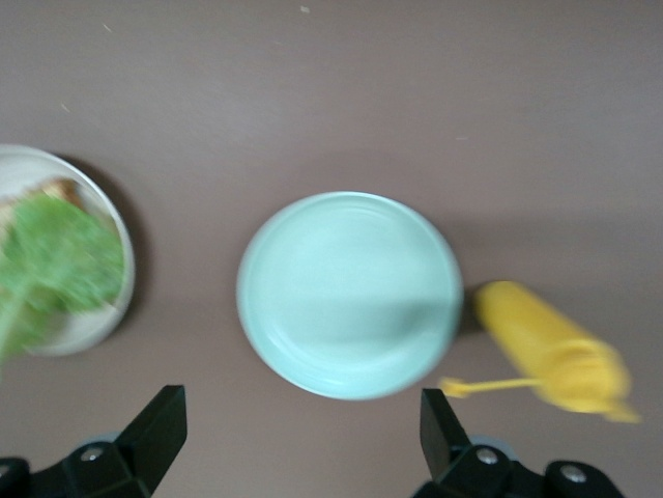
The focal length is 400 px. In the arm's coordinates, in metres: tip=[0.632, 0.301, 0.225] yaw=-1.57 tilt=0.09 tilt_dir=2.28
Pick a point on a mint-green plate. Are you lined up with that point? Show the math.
Mint-green plate: pixel (350, 285)
Going straight down, the gripper lands at: (336, 272)
Error right in the image ~ 0.013 m
Error up in the image ~ -0.014 m
Image right, in the arm's axes = (cos(yaw), sin(yaw)) = (cos(-1.57), sin(-1.57)) = (0.001, -1.000)
Image up, in the arm's axes = (-sin(yaw), cos(yaw)) = (1.000, 0.001)
Move = error right * image right + error up * image up = 0.013 * (0.001, -1.000) + (-0.014) * (1.000, 0.001) = (-0.014, -0.013) m
Goal = tip + move = (0.632, 0.301) + (-0.014, -0.013) = (0.618, 0.288) m
Distance to move = sqrt((-0.014)**2 + (-0.013)**2) = 0.019 m
Lined up (within 0.02 m)? 0.019 < 0.02, so yes
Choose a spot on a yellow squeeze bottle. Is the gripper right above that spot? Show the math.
Yellow squeeze bottle: pixel (572, 368)
Going straight down, the gripper lands at: (336, 272)
Error right in the image ~ 0.150 m
Error up in the image ~ -0.027 m
Image right, in the arm's axes = (cos(yaw), sin(yaw)) = (cos(-1.57), sin(-1.57)) = (0.001, -1.000)
Image up, in the arm's axes = (-sin(yaw), cos(yaw)) = (1.000, 0.001)
Move = error right * image right + error up * image up = 0.150 * (0.001, -1.000) + (-0.027) * (1.000, 0.001) = (-0.027, -0.150) m
Goal = tip + move = (0.632, 0.301) + (-0.027, -0.150) = (0.605, 0.151) m
Distance to move = sqrt((-0.027)**2 + (-0.150)**2) = 0.152 m
Lined up (within 0.02 m)? 0.152 >= 0.02, so no
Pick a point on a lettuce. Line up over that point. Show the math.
Lettuce: pixel (60, 259)
Going straight down, the gripper lands at: (336, 272)
Error right in the image ~ -0.248 m
Error up in the image ~ 0.020 m
Image right, in the arm's axes = (cos(yaw), sin(yaw)) = (cos(-1.57), sin(-1.57)) = (0.001, -1.000)
Image up, in the arm's axes = (-sin(yaw), cos(yaw)) = (1.000, 0.001)
Move = error right * image right + error up * image up = -0.248 * (0.001, -1.000) + 0.020 * (1.000, 0.001) = (0.020, 0.248) m
Goal = tip + move = (0.632, 0.301) + (0.020, 0.248) = (0.652, 0.549) m
Distance to move = sqrt(0.020**2 + 0.248**2) = 0.249 m
Lined up to begin with (within 0.02 m)? 0.249 >= 0.02, so no
